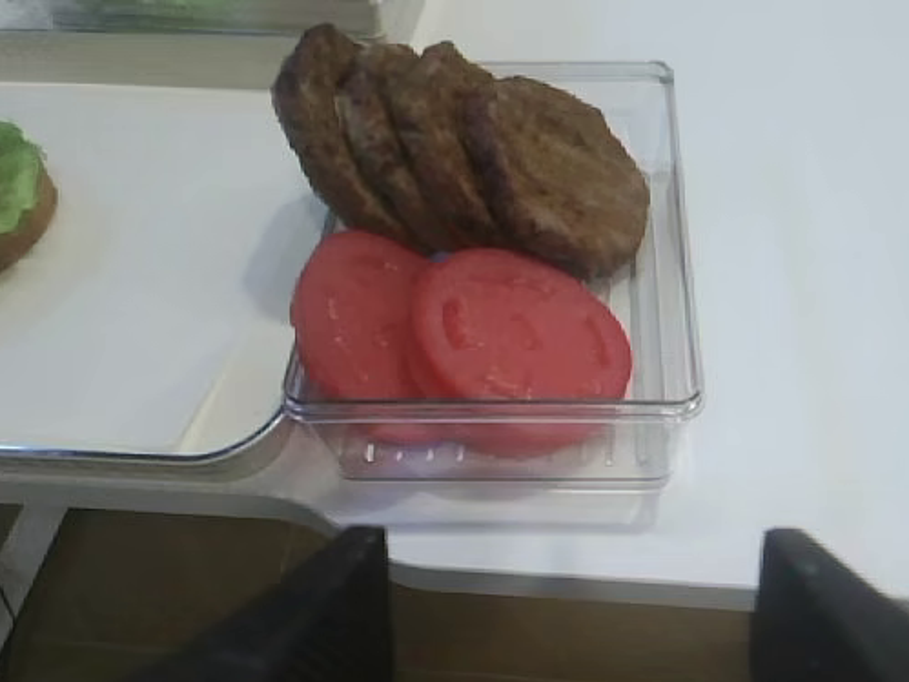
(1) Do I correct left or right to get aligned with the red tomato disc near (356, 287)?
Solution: Left
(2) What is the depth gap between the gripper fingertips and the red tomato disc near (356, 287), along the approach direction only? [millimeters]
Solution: 198 millimetres
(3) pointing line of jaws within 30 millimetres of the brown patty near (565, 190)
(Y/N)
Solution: Y
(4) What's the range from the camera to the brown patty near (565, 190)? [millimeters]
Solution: 357 millimetres
